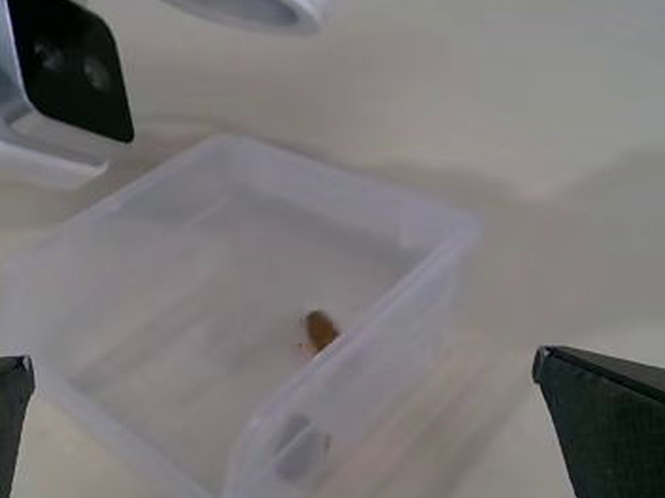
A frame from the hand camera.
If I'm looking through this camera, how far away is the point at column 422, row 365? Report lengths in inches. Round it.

9in

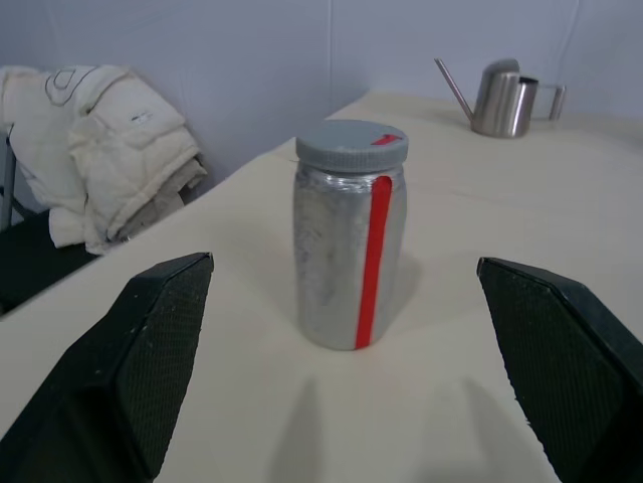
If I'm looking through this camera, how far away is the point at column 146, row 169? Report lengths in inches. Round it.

30in

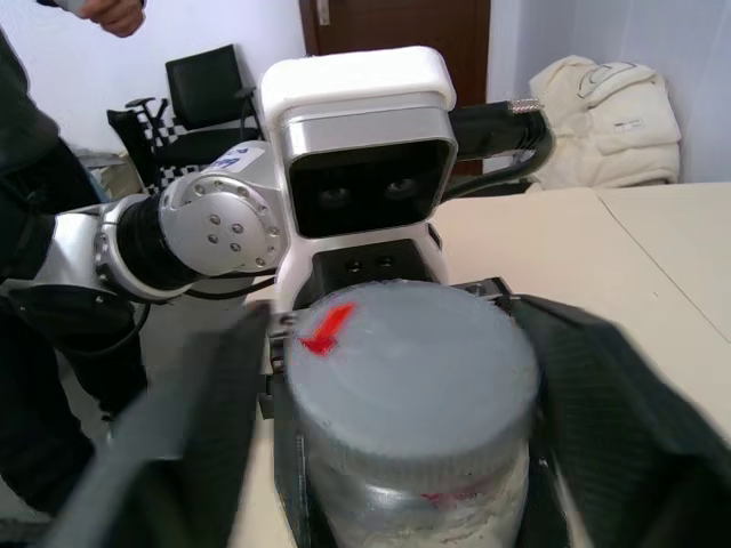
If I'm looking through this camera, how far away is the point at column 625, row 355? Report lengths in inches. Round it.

3in

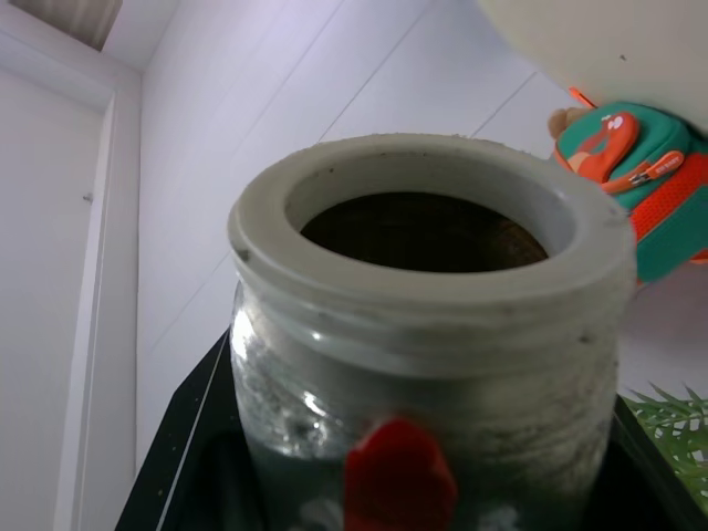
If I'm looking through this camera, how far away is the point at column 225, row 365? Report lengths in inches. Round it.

3in

